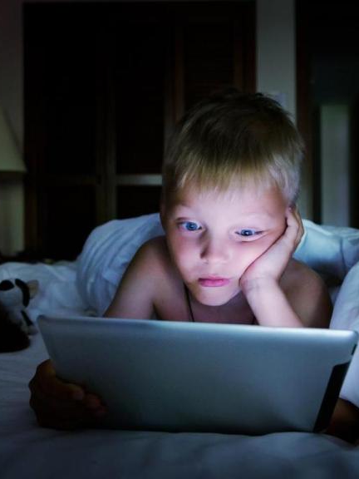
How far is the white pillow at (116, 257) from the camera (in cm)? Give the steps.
Edge pixels: (157, 213), (87, 308)
Actual size: about 26.8 cm
Size in the image = sqrt((157 - 87)^2 + (308 - 213)^2) = 118 px
Focal length: about 510 px
Depth = focal length * actual size / size in the image = 510 * 26.8 / 118 = 115.8 cm
